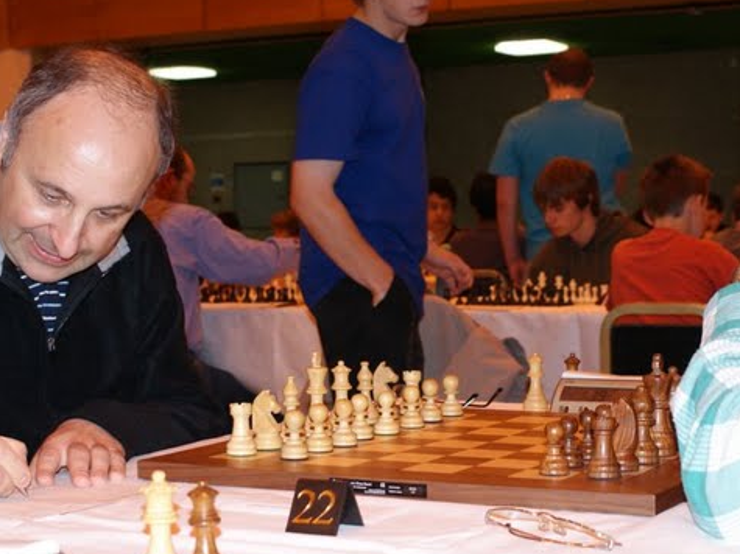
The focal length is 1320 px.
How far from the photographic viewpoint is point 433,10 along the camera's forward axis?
9125 mm

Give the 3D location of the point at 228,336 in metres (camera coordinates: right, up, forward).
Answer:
(-0.65, -0.27, 6.06)

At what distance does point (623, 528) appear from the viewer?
1513 millimetres

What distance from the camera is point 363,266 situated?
10.4ft

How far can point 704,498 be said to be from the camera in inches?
55.4

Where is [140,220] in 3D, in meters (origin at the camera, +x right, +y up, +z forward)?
(-0.44, 0.11, 2.54)

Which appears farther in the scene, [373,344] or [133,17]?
[133,17]

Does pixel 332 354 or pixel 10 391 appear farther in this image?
pixel 332 354

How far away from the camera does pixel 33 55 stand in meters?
10.5

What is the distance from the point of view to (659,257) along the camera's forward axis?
4.60m

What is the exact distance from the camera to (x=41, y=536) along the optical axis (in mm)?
1491

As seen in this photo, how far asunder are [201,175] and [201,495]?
13.2 metres

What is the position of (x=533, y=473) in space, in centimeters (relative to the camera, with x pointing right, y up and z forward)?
(21, -26, 175)

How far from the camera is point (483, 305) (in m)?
5.60

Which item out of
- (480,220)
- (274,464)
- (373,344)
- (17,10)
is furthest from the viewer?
(17,10)

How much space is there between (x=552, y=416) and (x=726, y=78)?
11.0 m

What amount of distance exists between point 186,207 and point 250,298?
3.57 feet

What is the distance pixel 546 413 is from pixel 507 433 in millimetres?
284

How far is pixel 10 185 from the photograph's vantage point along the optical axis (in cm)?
202

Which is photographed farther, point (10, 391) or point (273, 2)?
point (273, 2)

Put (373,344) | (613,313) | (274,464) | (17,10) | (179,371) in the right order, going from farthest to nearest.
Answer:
(17,10)
(613,313)
(373,344)
(179,371)
(274,464)

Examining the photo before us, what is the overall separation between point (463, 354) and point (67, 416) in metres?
2.43

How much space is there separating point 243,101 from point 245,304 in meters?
8.24
